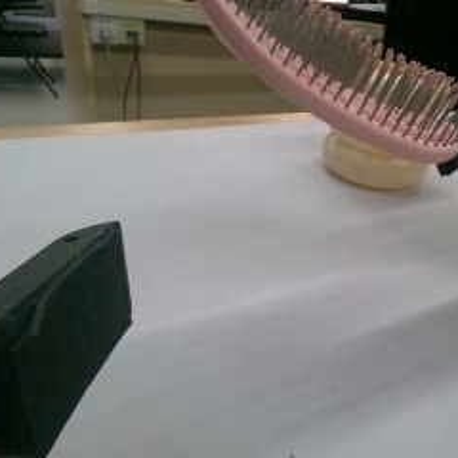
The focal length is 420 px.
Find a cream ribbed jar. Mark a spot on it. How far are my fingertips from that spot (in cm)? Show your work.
Where the fingertips would meet: at (325, 236), depth ≈ 11.2 cm
Cream ribbed jar: at (371, 163), depth ≈ 36.4 cm
Ahead = object depth - fingertip depth = 36.4 - 11.2 = 25.2 cm
Right of the fingertips ≈ 6.3 cm
Down from the fingertips ≈ -6.0 cm
Total distance = sqrt(ahead^2 + right^2 + down^2) = sqrt(25.2^2 + 6.3^2 + (-6.0)^2) = 26.7 cm
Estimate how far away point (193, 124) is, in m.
0.537
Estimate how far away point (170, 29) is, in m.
1.481
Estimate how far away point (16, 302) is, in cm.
6.0
